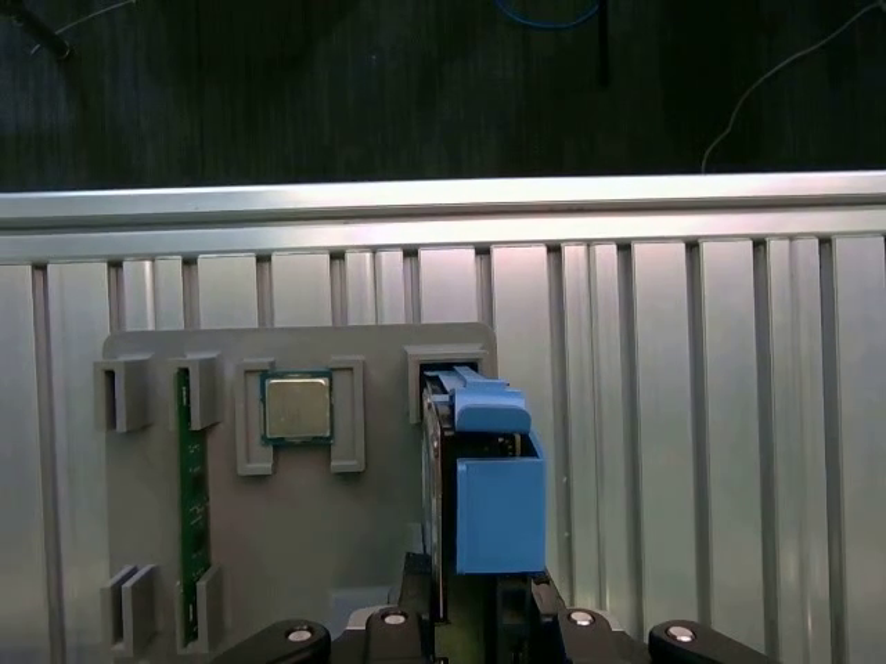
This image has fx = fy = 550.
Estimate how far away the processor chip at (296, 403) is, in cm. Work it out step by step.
Actual span ≈ 3.5 cm
Opposite edges: (296, 372), (296, 441)
Apparent span = 441 - 372 = 69 px
Depth = focal length × actual span / apparent span = 550 × 3.5 / 69 = 27.9 cm
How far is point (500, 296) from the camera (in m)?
0.300
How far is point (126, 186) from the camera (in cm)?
106.0
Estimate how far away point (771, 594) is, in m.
0.311
